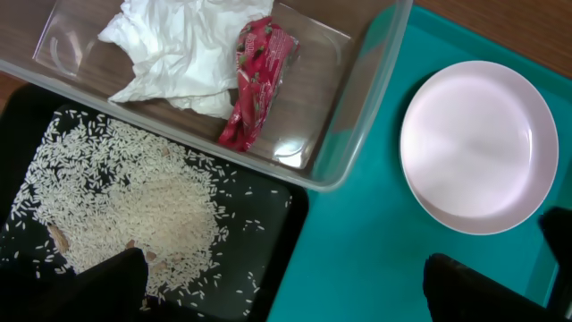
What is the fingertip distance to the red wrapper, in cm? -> 21.4 centimeters.
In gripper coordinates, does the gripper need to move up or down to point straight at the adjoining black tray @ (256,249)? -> Down.
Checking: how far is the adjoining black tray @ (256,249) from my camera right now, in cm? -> 29.9 centimeters.
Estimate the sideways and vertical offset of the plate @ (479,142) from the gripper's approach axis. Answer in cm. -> 21.9 centimeters to the right; 5.2 centimeters down.
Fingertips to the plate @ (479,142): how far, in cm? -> 32.4 centimeters.
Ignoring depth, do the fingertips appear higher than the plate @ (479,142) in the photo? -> No.
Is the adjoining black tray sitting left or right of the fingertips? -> Left.
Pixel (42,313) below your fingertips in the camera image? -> Yes.
